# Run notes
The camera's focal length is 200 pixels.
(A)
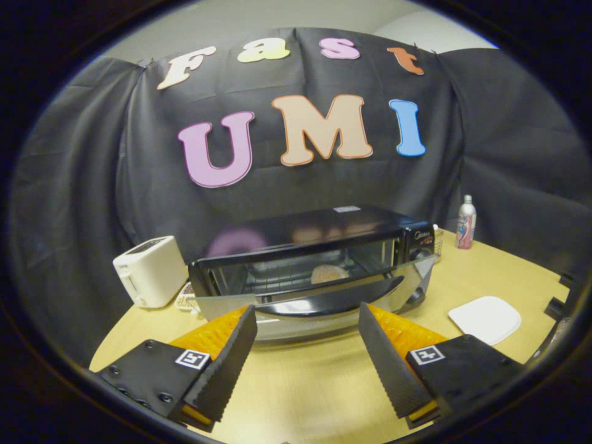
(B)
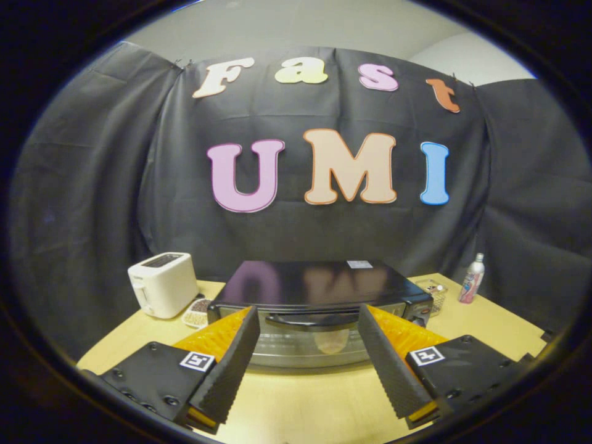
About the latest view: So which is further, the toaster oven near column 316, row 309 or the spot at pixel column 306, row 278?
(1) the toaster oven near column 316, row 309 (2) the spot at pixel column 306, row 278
(2)

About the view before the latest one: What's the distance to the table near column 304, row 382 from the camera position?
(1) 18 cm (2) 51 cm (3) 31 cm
(1)

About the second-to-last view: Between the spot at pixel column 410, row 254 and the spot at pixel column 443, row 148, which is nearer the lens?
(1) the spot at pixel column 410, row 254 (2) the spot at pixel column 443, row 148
(1)

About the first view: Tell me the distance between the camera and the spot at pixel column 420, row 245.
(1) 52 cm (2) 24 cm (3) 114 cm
(2)

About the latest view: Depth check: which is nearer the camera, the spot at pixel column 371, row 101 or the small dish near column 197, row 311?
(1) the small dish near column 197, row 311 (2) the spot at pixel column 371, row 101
(1)

